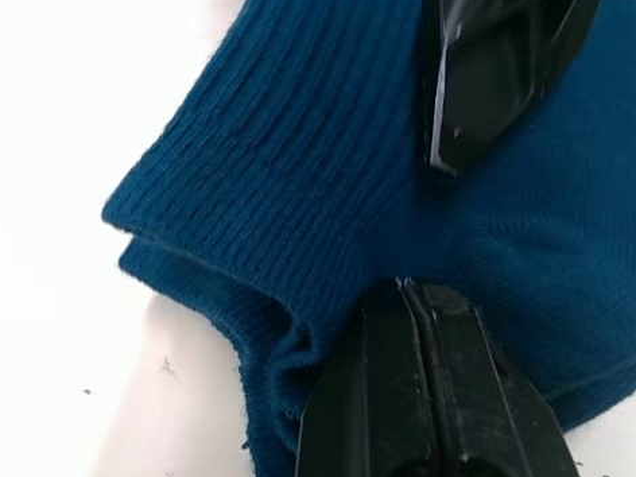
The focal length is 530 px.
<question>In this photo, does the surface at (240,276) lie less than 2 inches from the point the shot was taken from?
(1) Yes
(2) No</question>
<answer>2</answer>
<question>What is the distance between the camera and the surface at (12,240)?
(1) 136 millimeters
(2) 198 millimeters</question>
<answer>1</answer>
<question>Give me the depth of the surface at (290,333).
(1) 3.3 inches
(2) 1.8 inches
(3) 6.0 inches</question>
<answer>1</answer>
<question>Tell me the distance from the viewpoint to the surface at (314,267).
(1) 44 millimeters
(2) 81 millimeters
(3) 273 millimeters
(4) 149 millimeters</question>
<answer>2</answer>
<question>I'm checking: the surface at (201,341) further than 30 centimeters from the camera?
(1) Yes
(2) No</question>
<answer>2</answer>
